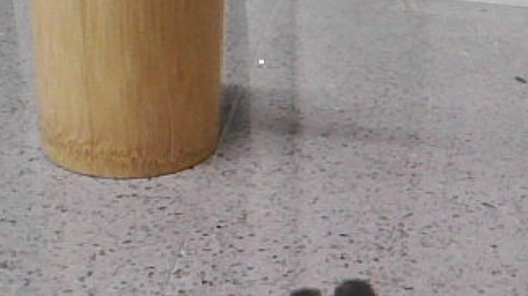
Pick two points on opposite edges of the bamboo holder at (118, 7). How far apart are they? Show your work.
True span ≈ 7.5 cm
Endpoints: (31, 7), (222, 7)
Apparent span = 222 − 31 = 191 px
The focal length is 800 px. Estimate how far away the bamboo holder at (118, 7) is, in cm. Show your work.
Distance from the camera = focal length × true span ÷ apparent span = 800 × 7.5 ÷ 191 = 31.4 cm
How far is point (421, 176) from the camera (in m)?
0.36
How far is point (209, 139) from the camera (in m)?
0.36
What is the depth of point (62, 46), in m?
0.32
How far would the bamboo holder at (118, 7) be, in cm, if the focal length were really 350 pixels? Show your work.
Distance from the camera = focal length × true span ÷ apparent span = 350 × 7.5 ÷ 191 = 13.7 cm
